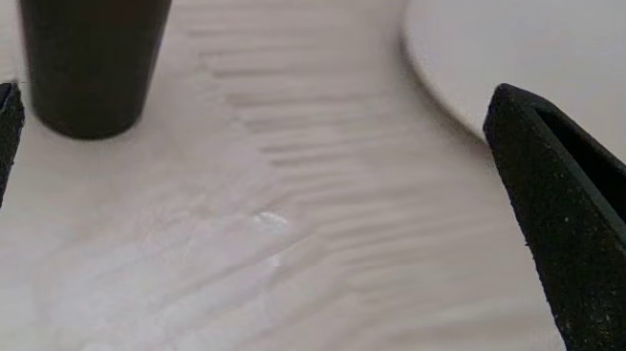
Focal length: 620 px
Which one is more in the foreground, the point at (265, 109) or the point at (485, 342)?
The point at (485, 342).
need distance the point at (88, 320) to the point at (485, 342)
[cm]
About 17.3 centimetres.
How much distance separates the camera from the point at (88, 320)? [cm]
About 24.1 centimetres.
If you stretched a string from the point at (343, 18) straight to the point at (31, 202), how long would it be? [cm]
About 25.7 centimetres.
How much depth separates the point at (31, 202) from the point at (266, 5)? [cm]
About 15.7 centimetres.
